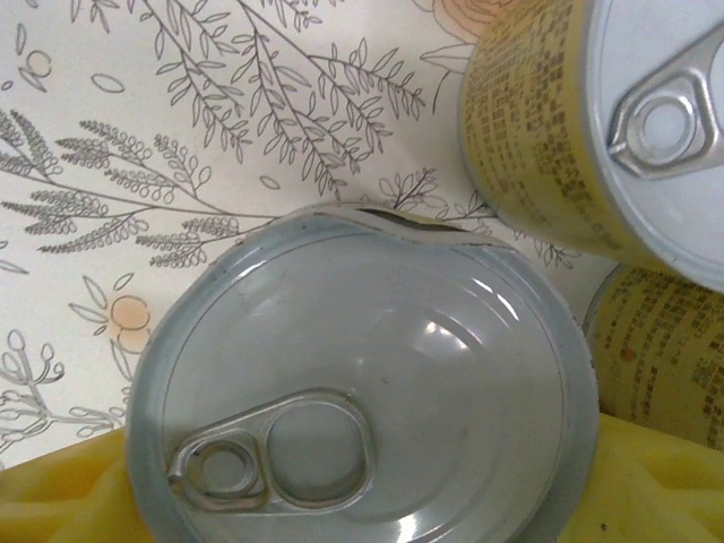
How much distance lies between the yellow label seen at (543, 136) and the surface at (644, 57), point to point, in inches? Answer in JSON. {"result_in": 0.7}
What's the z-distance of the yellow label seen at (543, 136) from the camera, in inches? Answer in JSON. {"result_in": 3.0}
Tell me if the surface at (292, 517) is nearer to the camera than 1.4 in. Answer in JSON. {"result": false}
